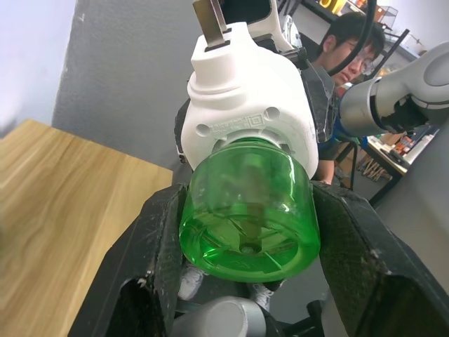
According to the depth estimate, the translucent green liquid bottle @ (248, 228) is three inches from the camera.
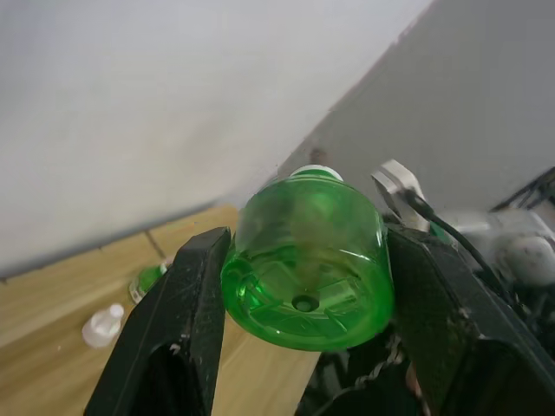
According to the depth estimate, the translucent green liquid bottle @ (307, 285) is three inches from the camera.
